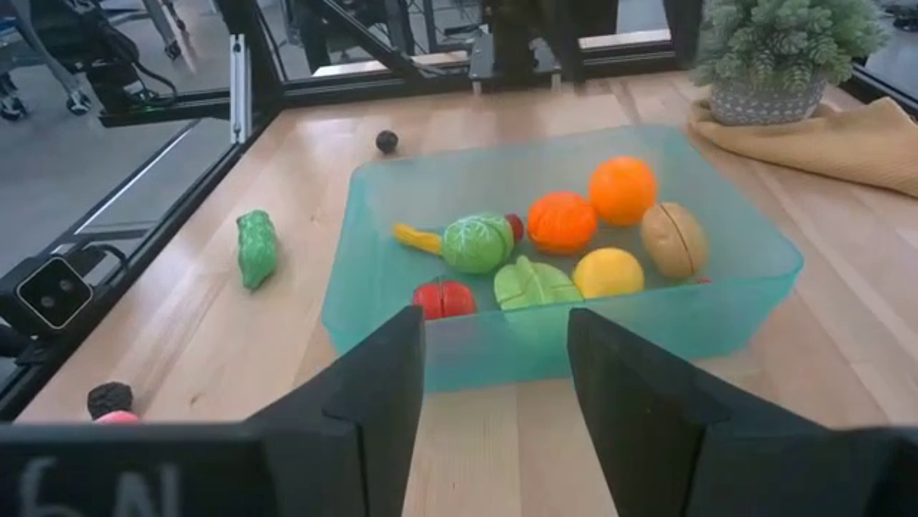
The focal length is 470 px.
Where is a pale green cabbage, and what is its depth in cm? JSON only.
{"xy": [476, 243], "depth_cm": 32.8}
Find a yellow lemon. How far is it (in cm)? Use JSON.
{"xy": [610, 270], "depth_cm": 28.9}
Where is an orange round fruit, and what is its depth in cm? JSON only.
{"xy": [624, 188], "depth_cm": 34.5}
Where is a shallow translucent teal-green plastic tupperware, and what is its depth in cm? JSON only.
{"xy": [746, 289], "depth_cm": 23.1}
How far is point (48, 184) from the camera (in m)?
2.65
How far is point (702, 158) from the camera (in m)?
0.33
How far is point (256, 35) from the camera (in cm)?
62.5
